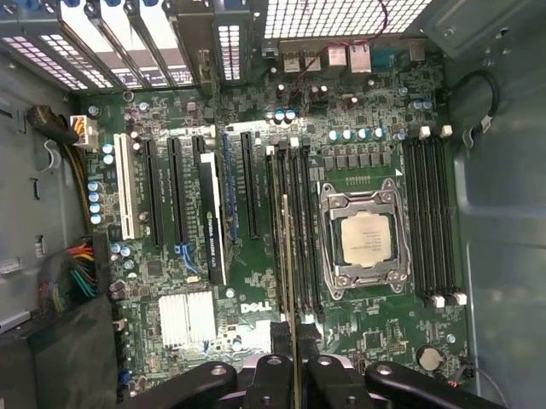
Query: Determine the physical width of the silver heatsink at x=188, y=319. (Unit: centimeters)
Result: 4.4 cm.
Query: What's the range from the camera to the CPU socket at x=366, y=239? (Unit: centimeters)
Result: 29.3 cm.
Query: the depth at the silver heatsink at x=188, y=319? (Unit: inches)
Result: 11.0 in.
